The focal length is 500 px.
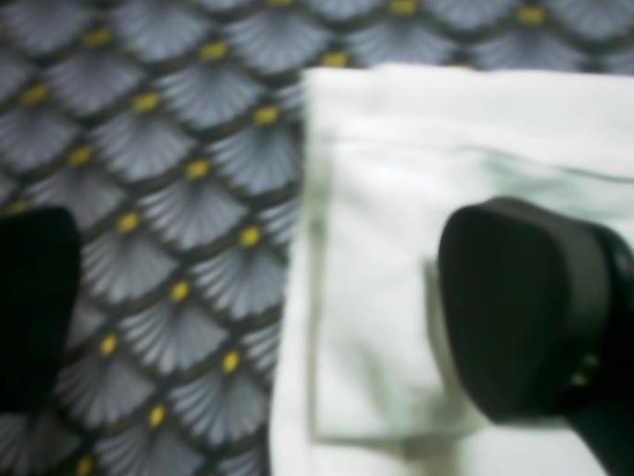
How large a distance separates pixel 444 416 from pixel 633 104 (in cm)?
10.6

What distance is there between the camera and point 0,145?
15.4cm

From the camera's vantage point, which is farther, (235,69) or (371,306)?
(235,69)

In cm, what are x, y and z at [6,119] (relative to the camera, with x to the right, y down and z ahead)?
(-10.1, -3.9, 15.5)

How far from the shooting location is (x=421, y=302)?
127 millimetres

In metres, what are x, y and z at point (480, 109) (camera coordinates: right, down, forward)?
(0.046, -0.036, 0.148)

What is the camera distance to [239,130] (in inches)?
6.20

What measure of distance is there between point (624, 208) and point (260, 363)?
0.363ft

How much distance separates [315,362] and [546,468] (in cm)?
7.3

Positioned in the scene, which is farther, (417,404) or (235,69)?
(235,69)

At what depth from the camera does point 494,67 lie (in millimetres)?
161

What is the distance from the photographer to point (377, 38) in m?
0.162

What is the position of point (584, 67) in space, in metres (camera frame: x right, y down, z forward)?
(0.081, -0.052, 0.161)

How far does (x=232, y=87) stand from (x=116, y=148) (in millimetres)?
42

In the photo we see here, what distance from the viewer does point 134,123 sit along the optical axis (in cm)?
15.6

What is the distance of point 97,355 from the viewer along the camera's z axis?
14.6cm

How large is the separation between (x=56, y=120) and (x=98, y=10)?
3.9 centimetres

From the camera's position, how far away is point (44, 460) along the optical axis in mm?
141

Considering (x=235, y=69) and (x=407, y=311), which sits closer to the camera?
(x=407, y=311)

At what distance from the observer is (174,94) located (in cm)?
15.8
